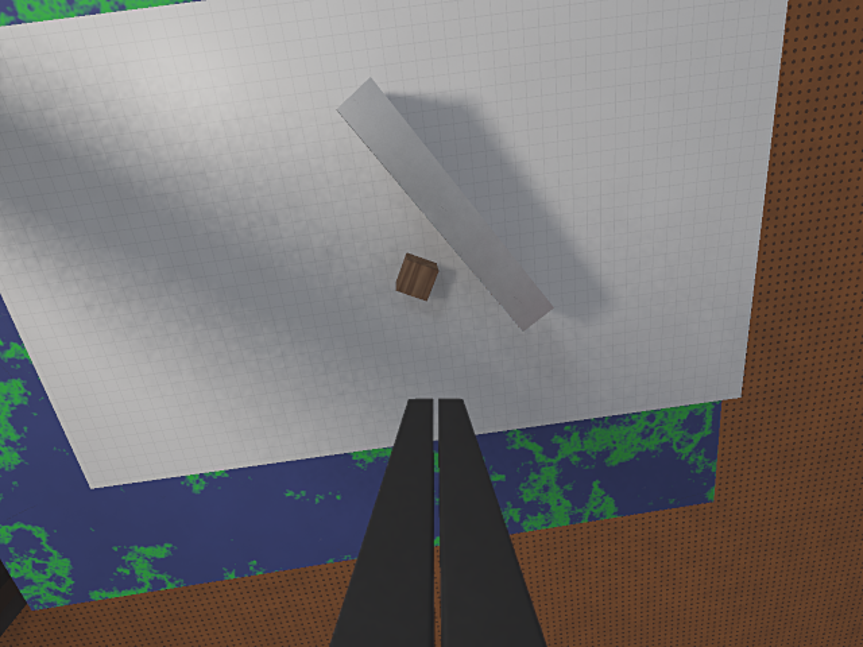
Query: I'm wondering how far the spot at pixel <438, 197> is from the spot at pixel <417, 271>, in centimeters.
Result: 9.3
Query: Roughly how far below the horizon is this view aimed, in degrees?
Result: 69
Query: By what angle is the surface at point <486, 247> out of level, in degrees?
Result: 0
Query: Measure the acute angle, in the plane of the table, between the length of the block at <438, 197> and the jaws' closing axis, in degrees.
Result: 51
